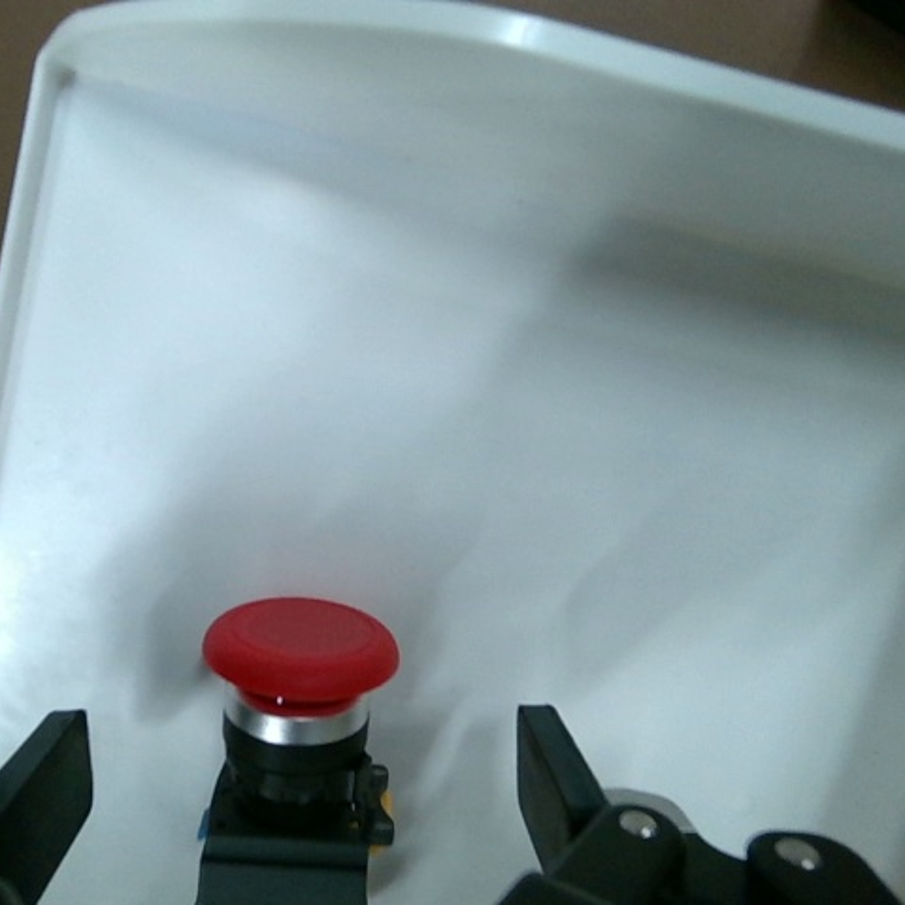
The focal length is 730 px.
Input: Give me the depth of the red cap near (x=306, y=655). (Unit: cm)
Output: Depth: 18.0 cm.
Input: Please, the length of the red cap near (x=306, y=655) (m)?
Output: 0.049 m, roughly.
